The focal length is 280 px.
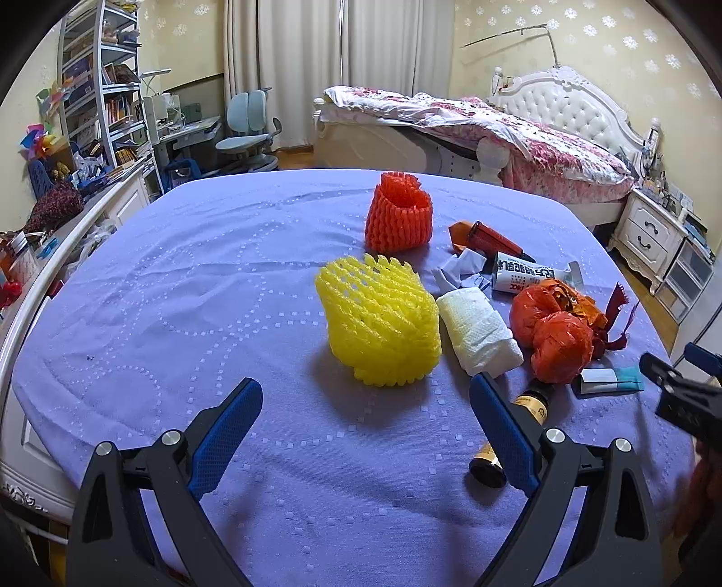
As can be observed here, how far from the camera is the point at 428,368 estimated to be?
14.9 cm

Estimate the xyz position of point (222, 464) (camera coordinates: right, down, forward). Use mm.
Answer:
(-48, 54, 74)

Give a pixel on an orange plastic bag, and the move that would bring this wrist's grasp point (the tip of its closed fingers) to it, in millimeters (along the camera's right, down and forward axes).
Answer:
[557,337], offset (112, -16, -1)

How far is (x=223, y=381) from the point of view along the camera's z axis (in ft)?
0.51

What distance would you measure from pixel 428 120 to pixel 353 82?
2.18 metres

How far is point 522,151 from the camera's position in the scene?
0.57 metres

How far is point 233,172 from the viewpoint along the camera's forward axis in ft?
6.57

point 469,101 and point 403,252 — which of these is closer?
point 403,252

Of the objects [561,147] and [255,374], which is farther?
[561,147]

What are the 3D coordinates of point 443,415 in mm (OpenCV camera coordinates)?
(46, 63, 145)

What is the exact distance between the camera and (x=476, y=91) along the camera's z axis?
2.37 m

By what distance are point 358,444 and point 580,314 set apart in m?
0.17

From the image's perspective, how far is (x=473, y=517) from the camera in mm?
100

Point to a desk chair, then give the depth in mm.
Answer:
(246, 131), 1900 mm

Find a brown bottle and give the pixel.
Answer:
[532, 406]

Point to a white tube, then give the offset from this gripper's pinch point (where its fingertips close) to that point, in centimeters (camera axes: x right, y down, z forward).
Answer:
(528,271), offset (14.2, -6.2, 7.5)

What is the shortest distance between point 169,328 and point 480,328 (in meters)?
0.23

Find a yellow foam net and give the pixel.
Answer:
(381, 321)

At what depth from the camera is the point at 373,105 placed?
99.4 cm

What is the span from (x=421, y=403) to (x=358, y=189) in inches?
12.16

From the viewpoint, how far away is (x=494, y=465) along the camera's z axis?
0.10 meters

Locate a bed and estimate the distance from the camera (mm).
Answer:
(497, 131), 518 mm

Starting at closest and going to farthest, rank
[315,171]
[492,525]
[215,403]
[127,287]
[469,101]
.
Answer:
[492,525] < [215,403] < [127,287] < [315,171] < [469,101]
